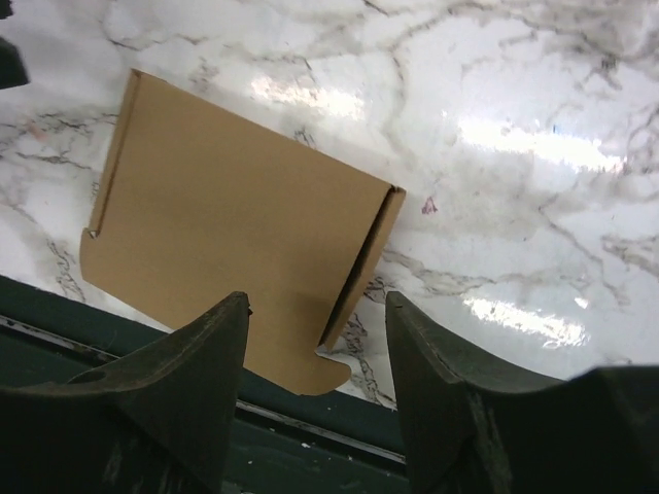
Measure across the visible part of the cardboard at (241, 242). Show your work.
True size ≈ 13.4 cm
Endpoints: (102, 179), (358, 295)
Size in pixels = √((358 − 102)² + (295 − 179)²) = 281 px
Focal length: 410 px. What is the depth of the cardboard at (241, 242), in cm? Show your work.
Depth = focal length × true size / size in pixels = 410 × 13.4 / 281 = 19.6 cm
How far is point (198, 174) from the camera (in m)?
0.18
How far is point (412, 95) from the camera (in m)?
0.19
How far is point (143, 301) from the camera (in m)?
0.20
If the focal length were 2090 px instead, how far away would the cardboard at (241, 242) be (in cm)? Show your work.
Depth = focal length × true size / size in pixels = 2090 × 13.4 / 281 = 99.7 cm
